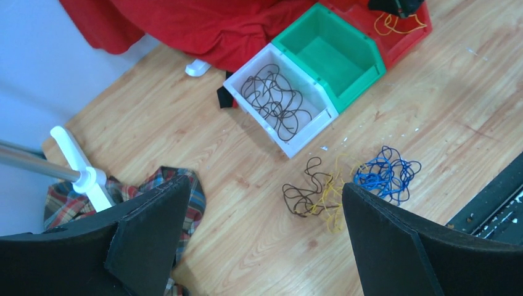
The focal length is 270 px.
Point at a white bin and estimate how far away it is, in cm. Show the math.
Pixel: (309, 127)
Endpoints: (248, 62), (317, 134)
Span in pixels = √((317 − 248)² + (134 − 62)²) = 100 px
Physical span ≈ 18.5 cm
Depth = focal length × physical span / span in pixels = 270 × 18.5 / 100 = 50.0 cm
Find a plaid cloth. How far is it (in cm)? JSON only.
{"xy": [68, 205], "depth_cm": 52.5}
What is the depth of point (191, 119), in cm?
57.8
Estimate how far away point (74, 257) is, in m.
0.061
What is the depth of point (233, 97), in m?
0.535
